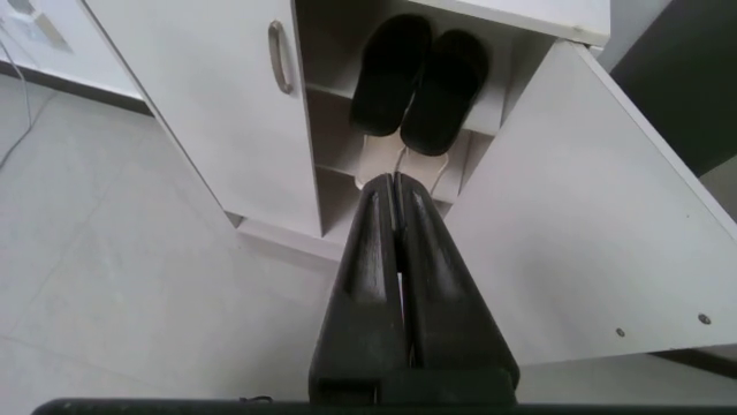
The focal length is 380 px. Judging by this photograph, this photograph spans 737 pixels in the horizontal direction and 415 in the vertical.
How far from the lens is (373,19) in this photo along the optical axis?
1.979 ft

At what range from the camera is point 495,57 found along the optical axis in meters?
0.571

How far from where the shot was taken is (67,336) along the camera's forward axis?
3.010ft

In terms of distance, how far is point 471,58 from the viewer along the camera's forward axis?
0.547m

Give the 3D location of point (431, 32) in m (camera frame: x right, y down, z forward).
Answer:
(0.102, -0.270, 0.581)

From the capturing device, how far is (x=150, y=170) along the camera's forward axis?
43.74 inches

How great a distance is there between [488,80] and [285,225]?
58.1 centimetres

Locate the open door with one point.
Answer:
[576, 241]

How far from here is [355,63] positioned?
589 millimetres

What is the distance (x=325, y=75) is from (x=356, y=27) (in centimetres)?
10.2

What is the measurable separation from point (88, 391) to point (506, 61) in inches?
43.64

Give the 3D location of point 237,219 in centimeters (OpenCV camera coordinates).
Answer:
(-35.2, 3.4, 103.9)

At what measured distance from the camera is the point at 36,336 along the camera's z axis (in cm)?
91.8

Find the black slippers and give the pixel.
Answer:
(420, 80)

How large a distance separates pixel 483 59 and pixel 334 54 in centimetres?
22.8

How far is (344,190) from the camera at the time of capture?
0.971m
